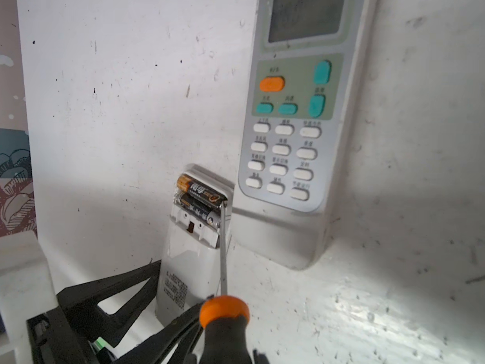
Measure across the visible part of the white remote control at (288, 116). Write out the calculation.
Actual size ≈ 5.3 cm
Edge pixels: (246, 108), (349, 129)
Size in pixels = sqrt((349 - 246)^2 + (129 - 108)^2) = 105 px
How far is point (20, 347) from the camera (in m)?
0.118
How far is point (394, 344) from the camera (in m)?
0.122
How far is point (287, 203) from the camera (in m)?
0.132
